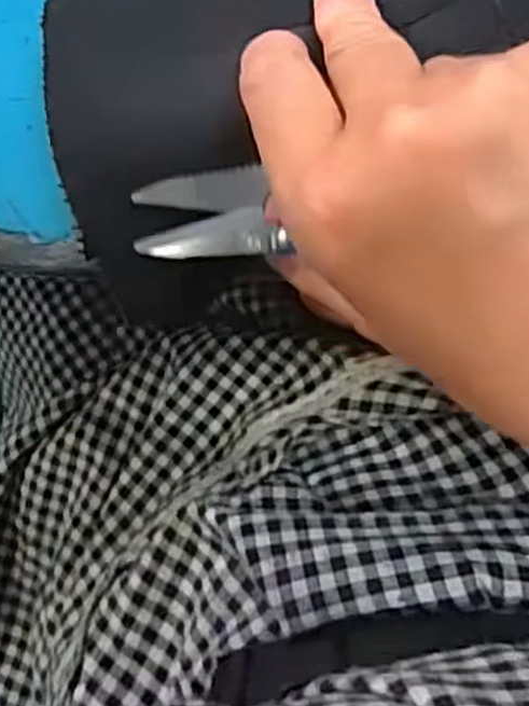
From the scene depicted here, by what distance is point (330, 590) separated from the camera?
310mm

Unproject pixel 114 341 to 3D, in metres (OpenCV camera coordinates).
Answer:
(-0.088, -0.008, 0.497)

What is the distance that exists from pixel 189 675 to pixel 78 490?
0.150 meters

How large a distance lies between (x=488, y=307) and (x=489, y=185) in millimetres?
23

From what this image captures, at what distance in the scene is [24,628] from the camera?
19.80 inches

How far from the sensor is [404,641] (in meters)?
0.312

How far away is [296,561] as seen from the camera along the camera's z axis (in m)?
0.318

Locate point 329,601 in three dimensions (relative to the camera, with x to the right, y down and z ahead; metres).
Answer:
(0.019, 0.079, 0.309)

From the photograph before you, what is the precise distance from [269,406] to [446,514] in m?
0.106

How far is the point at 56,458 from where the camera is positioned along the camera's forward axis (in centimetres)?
47.6

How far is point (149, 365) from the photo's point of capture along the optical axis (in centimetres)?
45.8

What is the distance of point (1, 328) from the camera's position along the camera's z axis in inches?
21.07

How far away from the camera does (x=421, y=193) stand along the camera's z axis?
161 mm

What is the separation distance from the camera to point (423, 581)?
11.96 inches

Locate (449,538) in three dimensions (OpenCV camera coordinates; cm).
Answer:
(6.1, 5.9, 31.9)

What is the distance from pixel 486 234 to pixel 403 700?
5.45 inches
